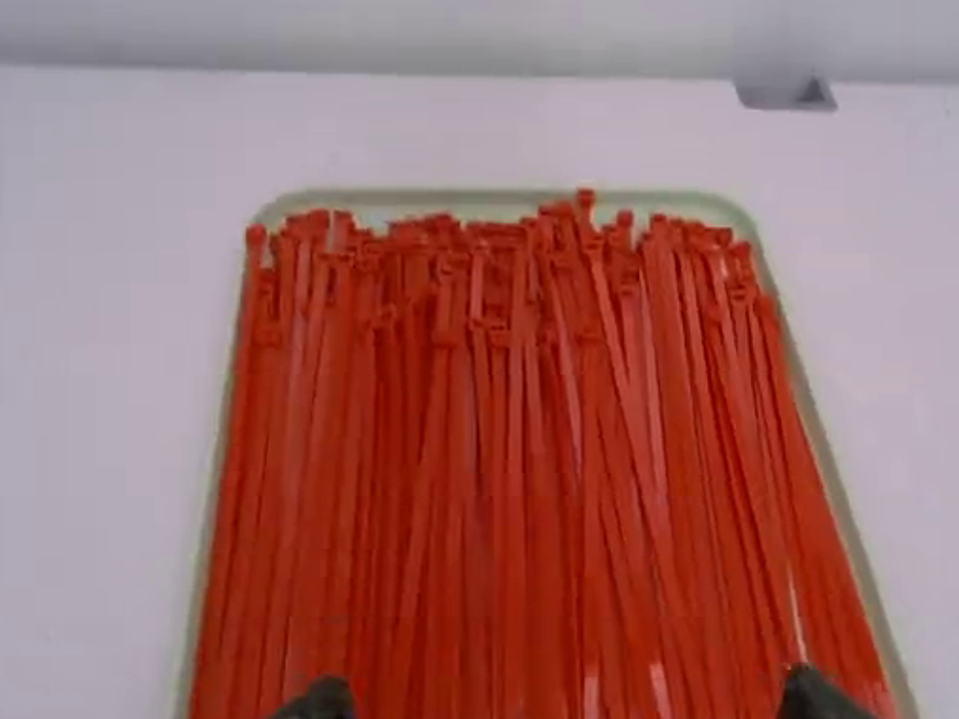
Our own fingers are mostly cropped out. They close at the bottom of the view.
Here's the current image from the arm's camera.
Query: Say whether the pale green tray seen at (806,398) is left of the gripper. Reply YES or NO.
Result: NO
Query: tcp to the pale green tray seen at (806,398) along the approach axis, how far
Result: Roughly 24.9 cm ahead of the tips.
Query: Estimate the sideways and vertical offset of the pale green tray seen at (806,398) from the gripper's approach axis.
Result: Shift 11.2 cm to the right and 6.1 cm down.
